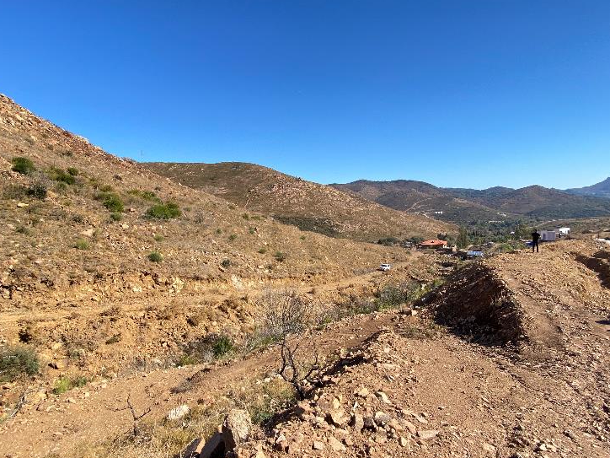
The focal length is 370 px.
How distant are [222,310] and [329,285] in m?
9.72

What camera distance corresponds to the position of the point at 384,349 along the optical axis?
22.9 feet

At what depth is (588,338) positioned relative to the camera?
7.36 m

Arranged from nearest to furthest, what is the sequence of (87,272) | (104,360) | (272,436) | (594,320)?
(272,436)
(594,320)
(104,360)
(87,272)

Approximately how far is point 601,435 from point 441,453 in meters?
2.31

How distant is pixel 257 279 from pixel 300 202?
42.5m

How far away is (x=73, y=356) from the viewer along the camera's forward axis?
11213 millimetres

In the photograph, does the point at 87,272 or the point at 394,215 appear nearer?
the point at 87,272

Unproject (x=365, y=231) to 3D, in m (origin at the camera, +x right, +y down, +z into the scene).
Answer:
(9.41, 0.46, 57.30)

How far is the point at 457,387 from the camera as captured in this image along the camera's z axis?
574cm

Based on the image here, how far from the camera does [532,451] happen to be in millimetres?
4074

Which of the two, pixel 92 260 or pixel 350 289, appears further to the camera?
pixel 350 289

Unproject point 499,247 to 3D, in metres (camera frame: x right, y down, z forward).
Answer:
(14.74, 1.43, 27.68)

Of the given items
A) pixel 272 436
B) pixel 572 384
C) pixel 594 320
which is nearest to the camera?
pixel 272 436

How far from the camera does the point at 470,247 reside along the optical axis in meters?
48.2

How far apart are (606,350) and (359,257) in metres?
25.9

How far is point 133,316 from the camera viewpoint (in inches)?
529

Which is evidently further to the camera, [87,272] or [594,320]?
[87,272]

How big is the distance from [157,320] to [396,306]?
344 inches

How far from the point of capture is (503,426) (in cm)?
462

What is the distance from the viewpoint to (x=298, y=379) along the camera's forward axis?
21.5 ft

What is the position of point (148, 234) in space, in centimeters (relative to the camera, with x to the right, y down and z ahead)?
(-838, 34, 2027)

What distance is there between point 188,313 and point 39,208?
32.5 ft
